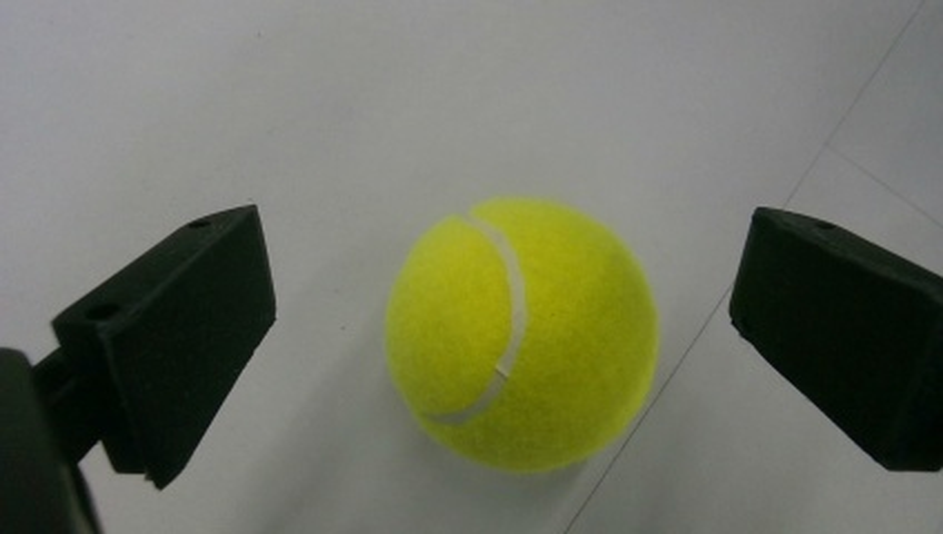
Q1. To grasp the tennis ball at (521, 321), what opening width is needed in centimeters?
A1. About 6.0 cm

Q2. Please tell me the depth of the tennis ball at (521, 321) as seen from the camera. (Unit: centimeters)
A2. About 9.1 cm

